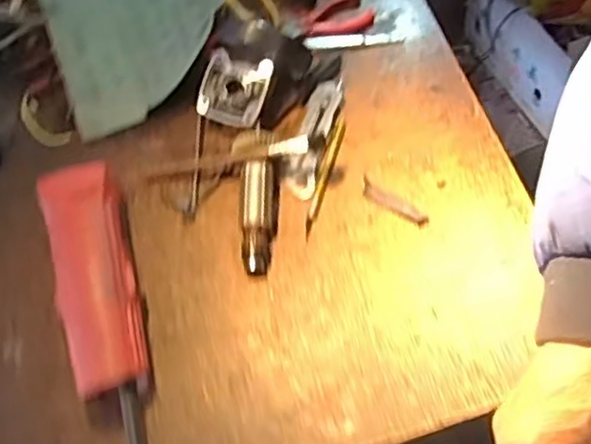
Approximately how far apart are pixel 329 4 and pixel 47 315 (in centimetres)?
44.2

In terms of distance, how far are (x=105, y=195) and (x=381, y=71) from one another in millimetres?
312

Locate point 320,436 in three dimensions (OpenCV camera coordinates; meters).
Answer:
(0.021, 0.166, 0.547)

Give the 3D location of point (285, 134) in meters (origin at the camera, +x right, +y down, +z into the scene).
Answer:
(-0.010, -0.090, 0.685)

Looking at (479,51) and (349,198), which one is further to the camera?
(479,51)

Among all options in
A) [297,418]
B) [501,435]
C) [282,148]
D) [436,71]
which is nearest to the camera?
[501,435]

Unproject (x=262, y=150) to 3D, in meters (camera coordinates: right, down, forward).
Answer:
(-0.030, -0.068, 0.636)

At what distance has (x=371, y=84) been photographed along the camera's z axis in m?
0.703

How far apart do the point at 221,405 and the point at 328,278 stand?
0.449 feet

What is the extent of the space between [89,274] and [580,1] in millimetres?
1169

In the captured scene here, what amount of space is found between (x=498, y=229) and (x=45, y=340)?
41.7 cm

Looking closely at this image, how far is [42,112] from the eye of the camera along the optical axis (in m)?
0.739

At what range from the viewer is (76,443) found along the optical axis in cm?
56.6

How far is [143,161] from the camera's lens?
693 millimetres

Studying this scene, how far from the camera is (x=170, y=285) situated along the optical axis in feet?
2.059

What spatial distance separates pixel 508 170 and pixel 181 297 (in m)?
0.331

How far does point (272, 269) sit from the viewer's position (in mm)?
619

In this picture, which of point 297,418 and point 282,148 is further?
point 282,148

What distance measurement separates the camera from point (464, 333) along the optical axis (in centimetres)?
57.4

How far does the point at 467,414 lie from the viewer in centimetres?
54.4

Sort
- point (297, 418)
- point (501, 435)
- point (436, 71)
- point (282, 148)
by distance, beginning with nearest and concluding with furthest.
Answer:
point (501, 435) < point (297, 418) < point (282, 148) < point (436, 71)

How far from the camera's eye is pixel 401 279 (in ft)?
1.993
